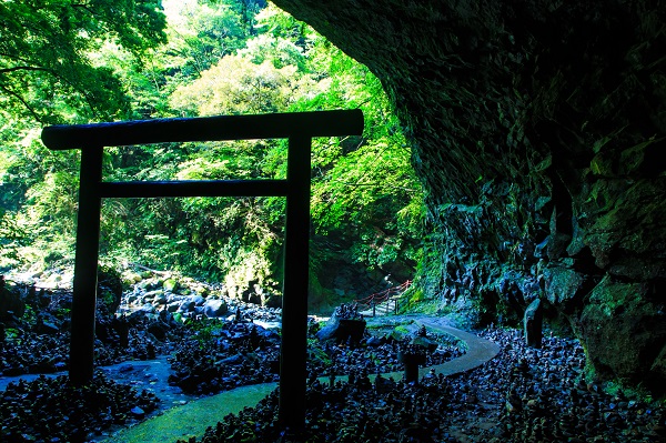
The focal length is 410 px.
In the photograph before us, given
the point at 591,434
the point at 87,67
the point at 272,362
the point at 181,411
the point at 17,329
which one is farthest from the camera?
the point at 87,67

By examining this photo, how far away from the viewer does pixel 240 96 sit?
18656 millimetres

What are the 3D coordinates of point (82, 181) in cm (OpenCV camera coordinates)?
(-287, -46, 466)

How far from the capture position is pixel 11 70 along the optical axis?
28.1ft

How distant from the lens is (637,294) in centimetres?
416

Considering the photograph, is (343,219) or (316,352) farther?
(343,219)

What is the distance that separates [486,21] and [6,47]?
30.1 feet

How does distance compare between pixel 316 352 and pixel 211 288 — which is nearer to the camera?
pixel 316 352

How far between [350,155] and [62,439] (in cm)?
1339

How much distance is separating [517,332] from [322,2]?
7627mm

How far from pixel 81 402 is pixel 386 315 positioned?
11.0 metres

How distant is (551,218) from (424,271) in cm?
893

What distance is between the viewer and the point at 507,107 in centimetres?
614

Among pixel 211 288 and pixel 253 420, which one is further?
pixel 211 288

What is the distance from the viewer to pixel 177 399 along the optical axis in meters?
4.76

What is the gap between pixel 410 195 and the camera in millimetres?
17641

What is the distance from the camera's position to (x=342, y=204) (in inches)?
602

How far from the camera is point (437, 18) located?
5.38 metres

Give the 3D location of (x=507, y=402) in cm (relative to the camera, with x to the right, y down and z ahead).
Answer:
(175, 181, 405)

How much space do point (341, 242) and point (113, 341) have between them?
14.3m

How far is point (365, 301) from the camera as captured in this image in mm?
19453

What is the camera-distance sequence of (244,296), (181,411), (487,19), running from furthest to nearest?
(244,296) → (487,19) → (181,411)

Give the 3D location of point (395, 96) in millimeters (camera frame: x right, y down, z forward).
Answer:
(1436, -2872, 9281)
